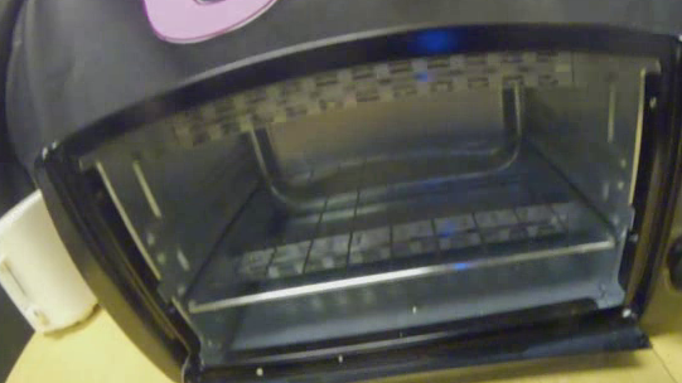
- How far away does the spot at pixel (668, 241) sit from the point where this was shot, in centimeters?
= 14.1
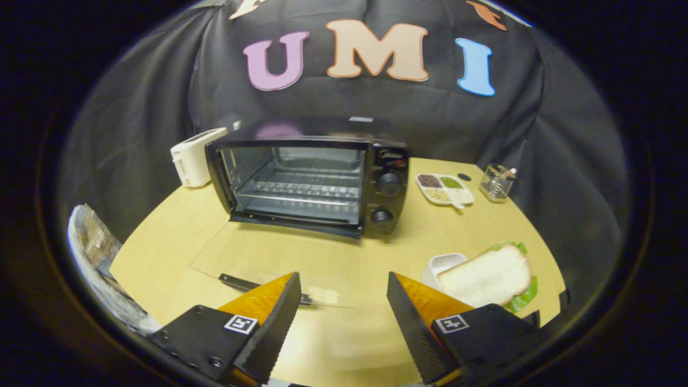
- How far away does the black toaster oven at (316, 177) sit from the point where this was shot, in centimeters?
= 45.9
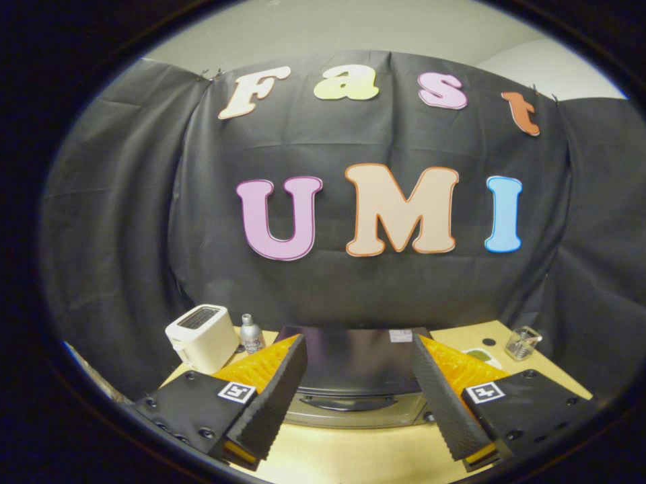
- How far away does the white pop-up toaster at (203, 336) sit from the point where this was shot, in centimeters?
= 46.2
